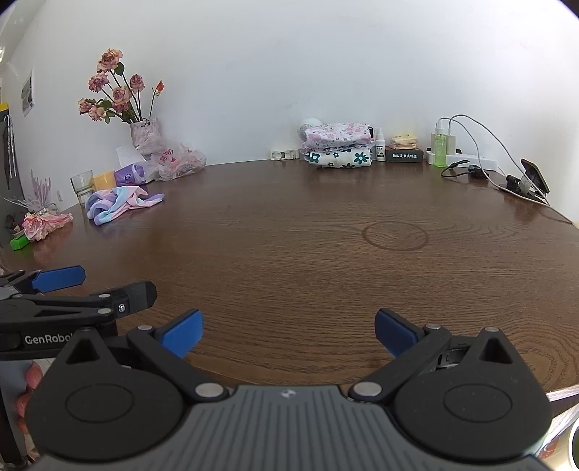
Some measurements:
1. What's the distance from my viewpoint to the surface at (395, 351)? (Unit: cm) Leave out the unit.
10.3
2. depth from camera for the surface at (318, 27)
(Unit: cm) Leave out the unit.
64.8
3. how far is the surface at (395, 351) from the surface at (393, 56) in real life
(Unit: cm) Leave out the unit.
85.5
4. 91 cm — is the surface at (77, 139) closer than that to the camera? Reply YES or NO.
NO.
